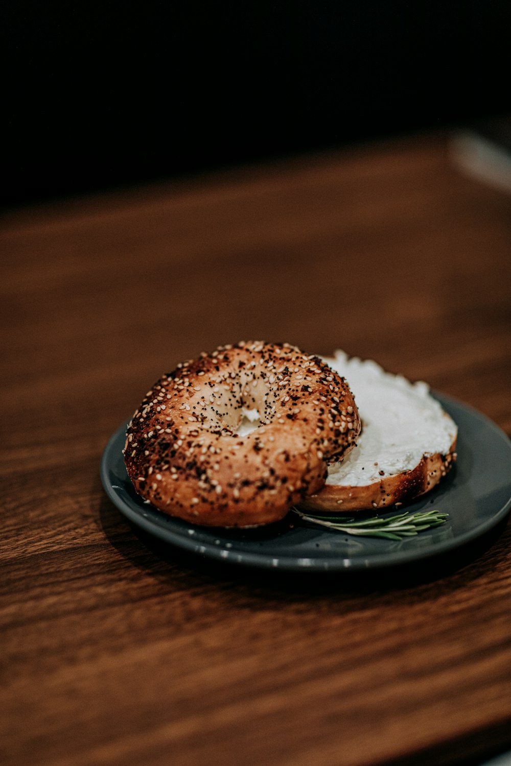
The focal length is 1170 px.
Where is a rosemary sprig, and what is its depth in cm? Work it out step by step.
Pixel: (380, 525)
Opposite edges: (293, 509), (443, 523)
Span in pixels = √((443 - 293)² + (523 - 509)²) = 151 px
Actual span ≈ 6.6 cm
Depth = focal length · actual span / span in pixels = 1170 · 6.6 / 151 = 51.1 cm
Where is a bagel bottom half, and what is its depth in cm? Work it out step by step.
Pixel: (387, 443)
Opposite edges: (362, 510), (408, 381)
Span in pixels = √((408 - 362)² + (510 - 381)²) = 137 px
Actual span ≈ 6.4 cm
Depth = focal length · actual span / span in pixels = 1170 · 6.4 / 137 = 54.7 cm
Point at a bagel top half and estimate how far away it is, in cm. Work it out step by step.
Pixel: (228, 459)
Opposite edges: (129, 473), (351, 397)
Span in pixels = √((351 - 129)² + (473 - 397)²) = 235 px
Actual span ≈ 10.4 cm
Depth = focal length · actual span / span in pixels = 1170 · 10.4 / 235 = 51.8 cm
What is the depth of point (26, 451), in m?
0.63
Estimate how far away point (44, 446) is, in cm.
63.9
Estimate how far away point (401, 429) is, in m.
0.57
